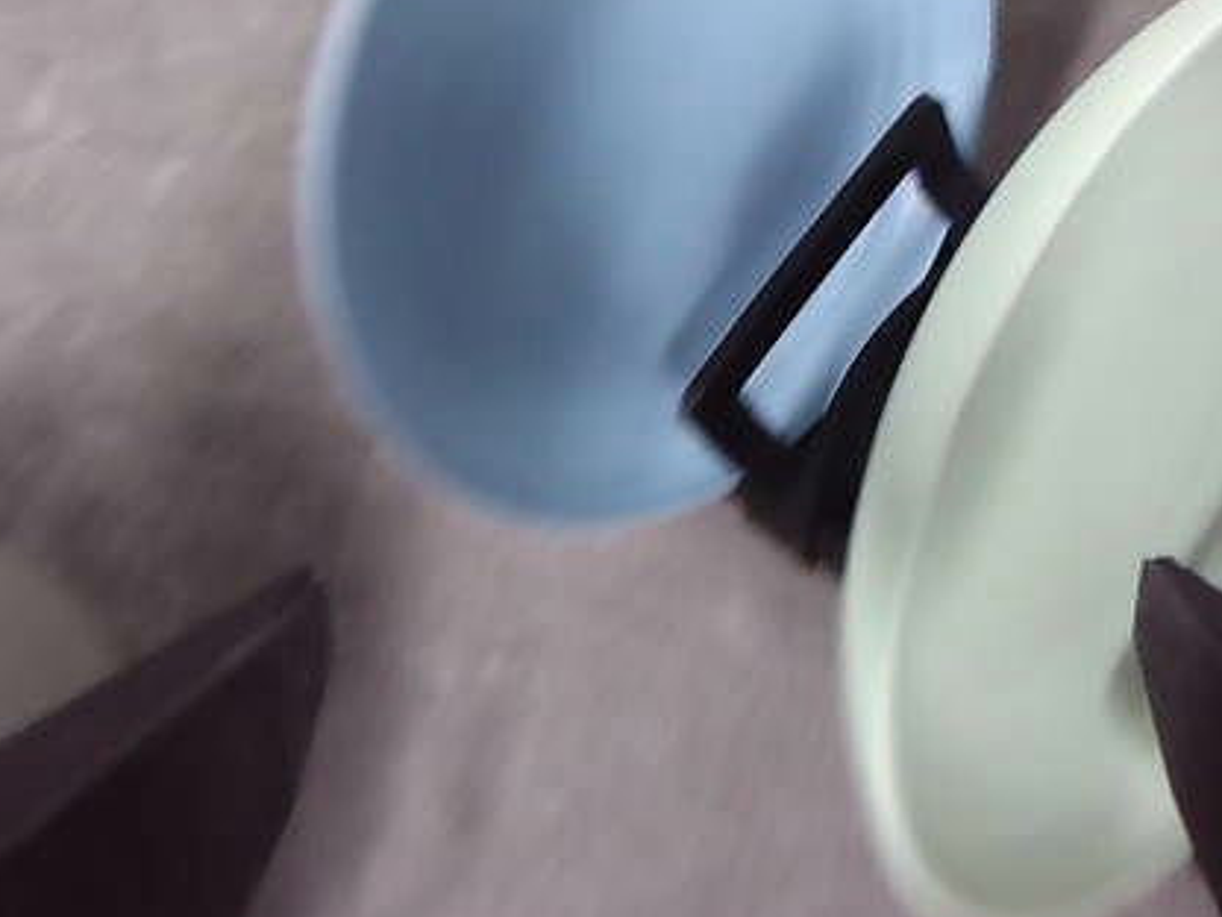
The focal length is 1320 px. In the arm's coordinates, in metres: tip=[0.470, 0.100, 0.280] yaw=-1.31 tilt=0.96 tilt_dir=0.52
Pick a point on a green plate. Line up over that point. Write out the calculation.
Green plate: pixel (1176, 474)
Where the gripper would land: (1002, 854)
Gap right in the picture ≈ 0.042 m
Gap up in the picture ≈ 0.078 m
Picture right, in the arm's axes = (cos(yaw), sin(yaw)) = (cos(-1.31), sin(-1.31)) = (0.258, -0.966)
Picture up, in the arm's axes = (-sin(yaw), cos(yaw)) = (0.966, 0.258)
Move = gap right * picture right + gap up * picture up = 0.042 * (0.258, -0.966) + 0.078 * (0.966, 0.258) = (0.086, -0.020) m
Goal = tip + move = (0.470, 0.100) + (0.086, -0.020) = (0.556, 0.080) m
Distance to move = sqrt(0.086^2 + (-0.020)^2) = 0.088 m
Lined up to begin with (within 0.02 m)? 0.088 >= 0.02, so no
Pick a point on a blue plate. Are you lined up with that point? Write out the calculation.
Blue plate: pixel (650, 89)
Where the gripper would land: (1002, 854)
Gap right in the picture ≈ -0.067 m
Gap up in the picture ≈ 0.177 m
Picture right, in the arm's axes = (cos(yaw), sin(yaw)) = (cos(-1.31), sin(-1.31)) = (0.258, -0.966)
Picture up, in the arm's axes = (-sin(yaw), cos(yaw)) = (0.966, 0.258)
Move = gap right * picture right + gap up * picture up = -0.067 * (0.258, -0.966) + 0.177 * (0.966, 0.258) = (0.154, 0.110) m
Goal = tip + move = (0.470, 0.100) + (0.154, 0.110) = (0.624, 0.210) m
Distance to move = sqrt(0.154^2 + 0.110^2) = 0.189 m
Lined up (within 0.02 m)? 0.189 >= 0.02, so no
